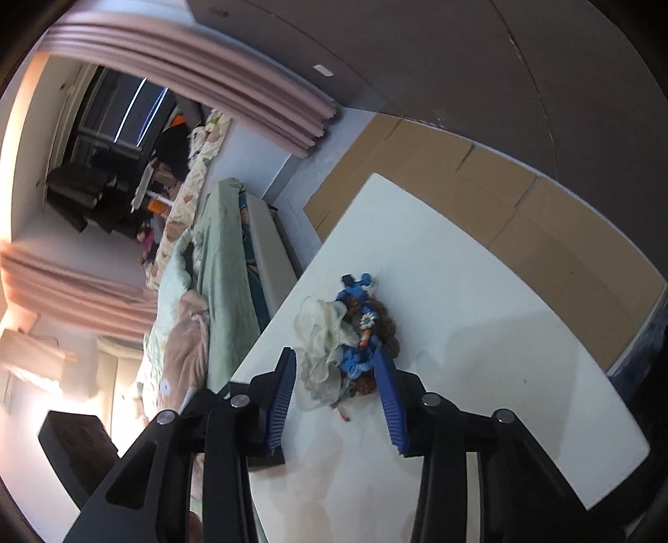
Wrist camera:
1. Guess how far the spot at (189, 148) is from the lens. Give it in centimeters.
157.0 cm
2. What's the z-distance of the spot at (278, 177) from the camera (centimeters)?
164.3 cm
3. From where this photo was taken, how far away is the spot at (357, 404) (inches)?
8.1 in
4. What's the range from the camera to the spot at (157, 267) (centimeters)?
171.6 cm
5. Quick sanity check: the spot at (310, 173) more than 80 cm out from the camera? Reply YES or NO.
YES
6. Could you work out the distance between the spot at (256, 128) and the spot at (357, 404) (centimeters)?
152.2 cm
